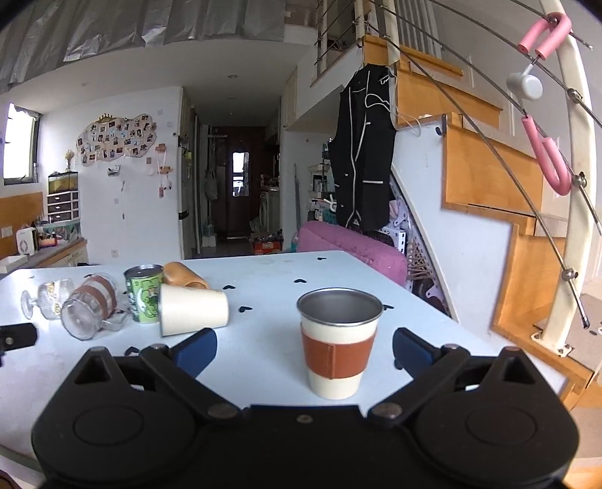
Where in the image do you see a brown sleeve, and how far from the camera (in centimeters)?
x=338, y=355, 24 centimeters
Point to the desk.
x=271, y=286
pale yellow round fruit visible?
No
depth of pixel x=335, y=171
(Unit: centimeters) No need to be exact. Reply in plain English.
From where the picture was taken, pixel x=335, y=171 is about 120 centimeters away.
